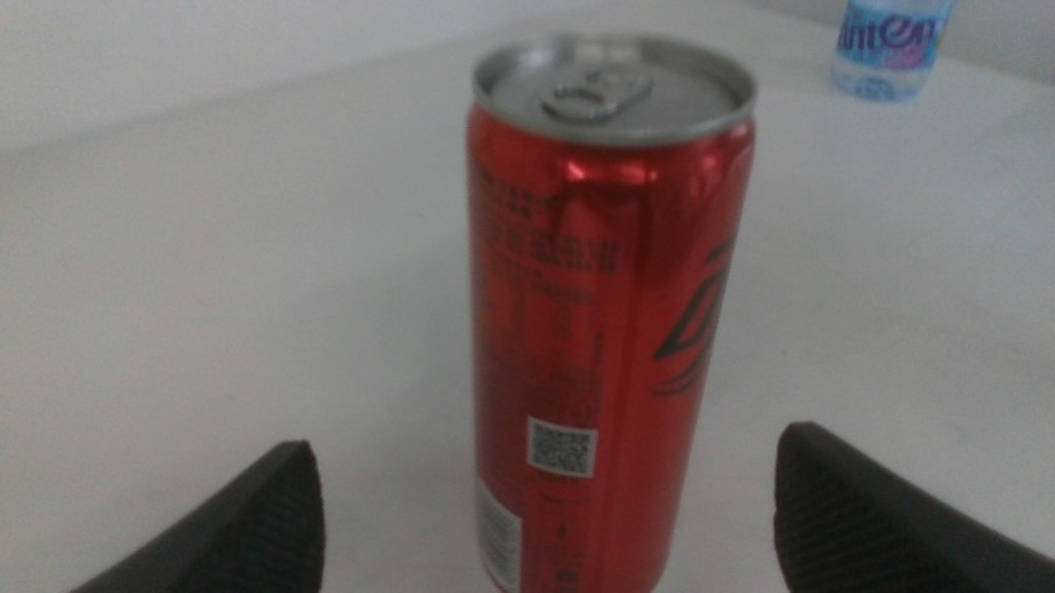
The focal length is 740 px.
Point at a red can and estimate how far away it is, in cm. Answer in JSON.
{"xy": [614, 126], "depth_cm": 13.3}
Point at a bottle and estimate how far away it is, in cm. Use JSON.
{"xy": [892, 27], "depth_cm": 47.0}
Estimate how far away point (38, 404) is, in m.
0.264
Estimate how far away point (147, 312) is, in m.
0.307
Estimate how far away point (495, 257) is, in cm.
14.0
